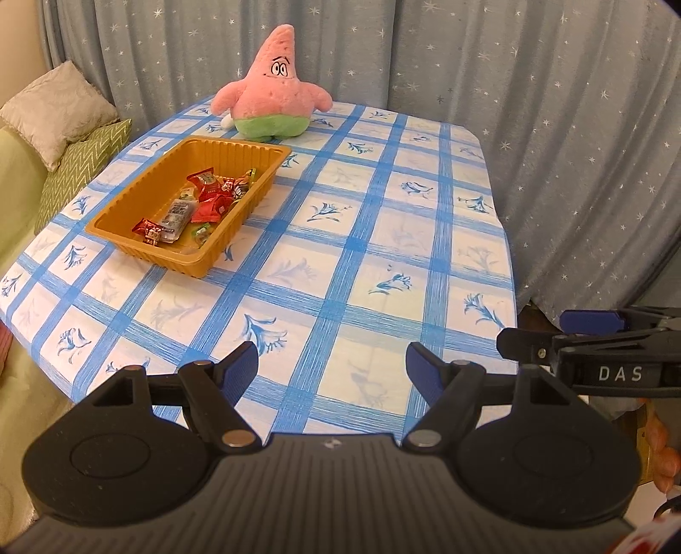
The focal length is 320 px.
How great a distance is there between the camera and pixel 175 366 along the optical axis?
29.0 cm

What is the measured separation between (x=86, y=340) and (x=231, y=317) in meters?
0.195

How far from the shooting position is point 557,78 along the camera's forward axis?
0.584 metres

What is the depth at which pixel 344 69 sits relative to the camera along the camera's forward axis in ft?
2.370

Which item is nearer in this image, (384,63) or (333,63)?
(384,63)

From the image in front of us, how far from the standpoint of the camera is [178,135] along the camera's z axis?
2.081ft

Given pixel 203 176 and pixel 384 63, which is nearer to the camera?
pixel 203 176

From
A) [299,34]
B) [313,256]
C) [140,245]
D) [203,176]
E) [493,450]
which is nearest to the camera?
[493,450]

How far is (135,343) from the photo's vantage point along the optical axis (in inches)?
11.90

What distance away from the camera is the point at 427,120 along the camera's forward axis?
29.70 inches

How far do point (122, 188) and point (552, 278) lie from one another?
1467 millimetres

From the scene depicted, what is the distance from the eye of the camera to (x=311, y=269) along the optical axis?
38.9cm

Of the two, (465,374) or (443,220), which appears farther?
(443,220)

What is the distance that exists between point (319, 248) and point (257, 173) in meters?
0.189

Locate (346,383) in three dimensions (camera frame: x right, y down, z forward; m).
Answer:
(0.014, 0.109, 0.293)

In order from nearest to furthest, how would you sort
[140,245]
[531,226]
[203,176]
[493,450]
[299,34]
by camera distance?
[493,450]
[140,245]
[203,176]
[299,34]
[531,226]

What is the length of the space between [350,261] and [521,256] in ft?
3.049

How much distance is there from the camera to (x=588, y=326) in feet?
0.586

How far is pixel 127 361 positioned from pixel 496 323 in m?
0.426

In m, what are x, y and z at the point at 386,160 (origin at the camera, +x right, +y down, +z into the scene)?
(0.103, -0.207, 0.572)

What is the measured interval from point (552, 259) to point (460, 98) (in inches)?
25.99

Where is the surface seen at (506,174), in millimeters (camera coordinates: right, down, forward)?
(554, -302, 869)

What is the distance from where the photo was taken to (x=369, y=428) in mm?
262
